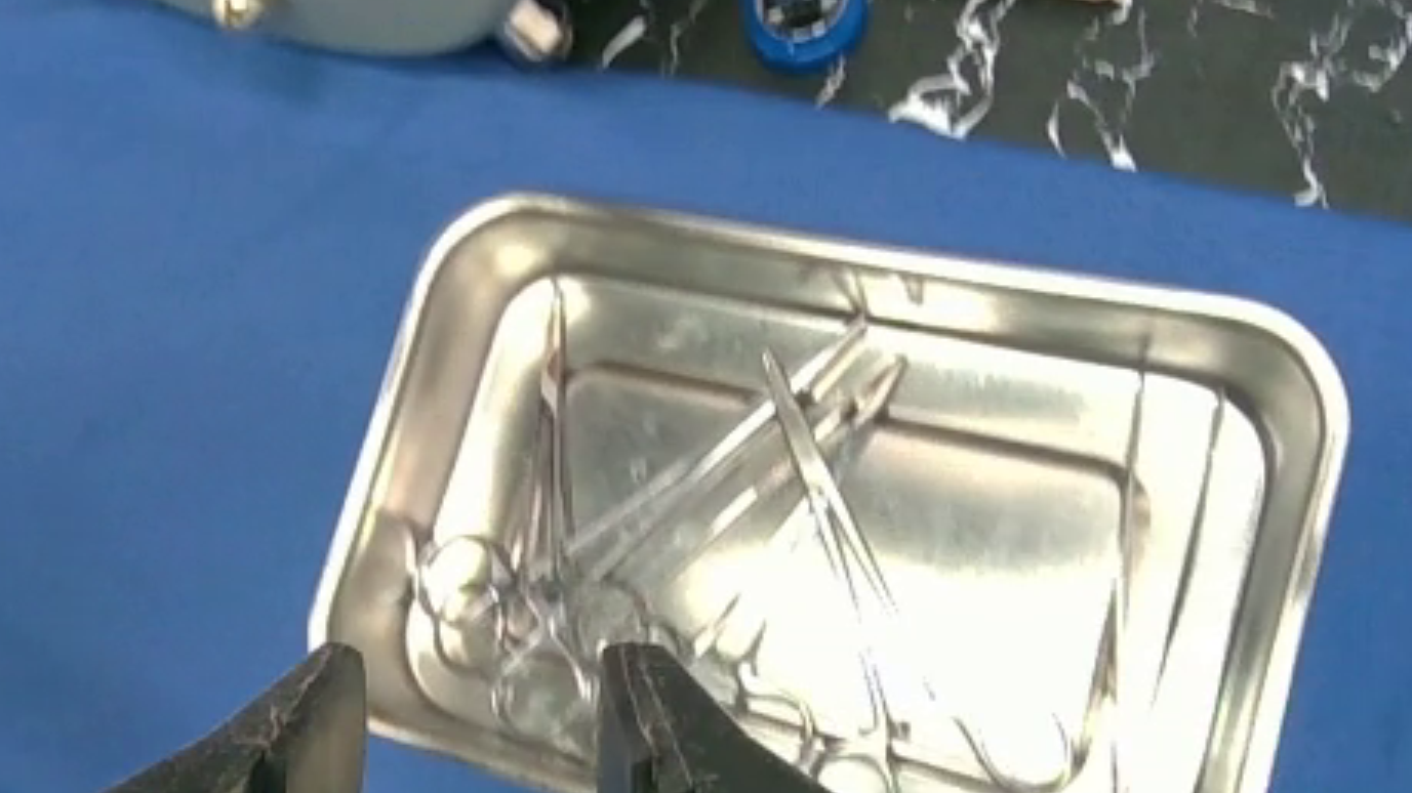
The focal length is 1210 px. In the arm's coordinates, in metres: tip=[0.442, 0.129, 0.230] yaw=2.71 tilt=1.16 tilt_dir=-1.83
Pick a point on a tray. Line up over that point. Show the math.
Tray: at (1084, 468)
Spot straight below the gripper: (765, 753)
Error right in the picture ≈ 0.089 m
Error up in the picture ≈ 0.072 m
Picture right, in the arm's axes = (cos(yaw), sin(yaw)) = (cos(2.71), sin(2.71)) = (-0.908, 0.418)
Picture up, in the arm's axes = (-sin(yaw), cos(yaw)) = (-0.418, -0.908)
Move = error right * picture right + error up * picture up = 0.089 * (-0.908, 0.418) + 0.072 * (-0.418, -0.908) = (-0.111, -0.028) m
Target = tip + move = (0.442, 0.129) + (-0.111, -0.028) = (0.331, 0.101) m
Length of the move = sqrt((-0.111)^2 + (-0.028)^2) = 0.114 m
Lined up before the move (within 0.02 m)? 0.114 >= 0.02, so no
